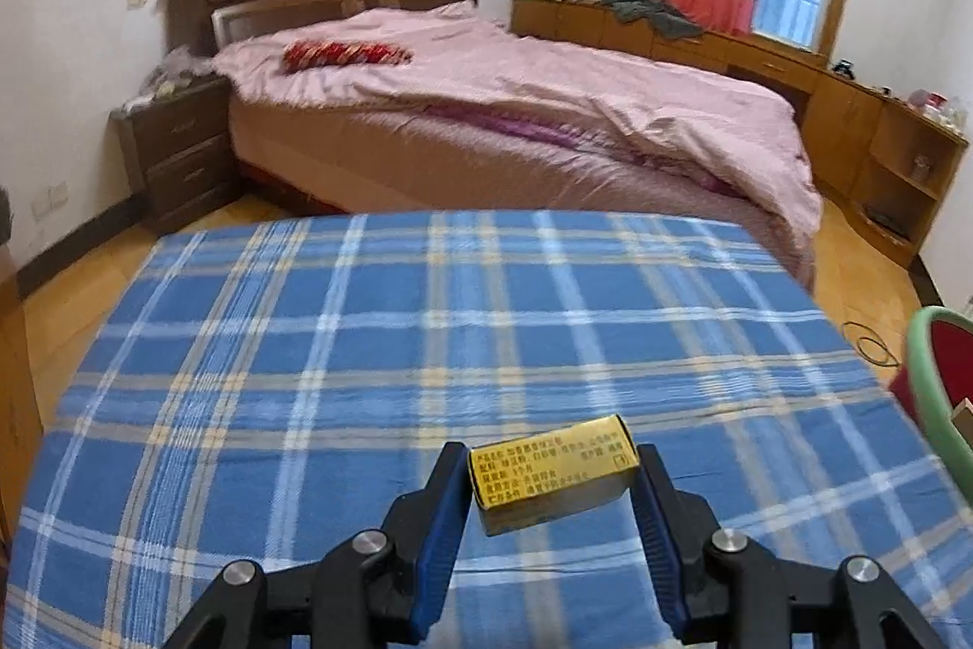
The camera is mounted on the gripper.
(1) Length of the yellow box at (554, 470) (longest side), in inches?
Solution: It comes to about 1.6 in.
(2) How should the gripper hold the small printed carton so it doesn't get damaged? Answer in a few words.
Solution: Gently, without crushing its sides.
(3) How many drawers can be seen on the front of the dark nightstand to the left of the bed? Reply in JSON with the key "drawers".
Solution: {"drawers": 3}
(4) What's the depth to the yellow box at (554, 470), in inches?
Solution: About 4.1 in from the camera.
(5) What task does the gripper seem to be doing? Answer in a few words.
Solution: Picking up or placing a small box.
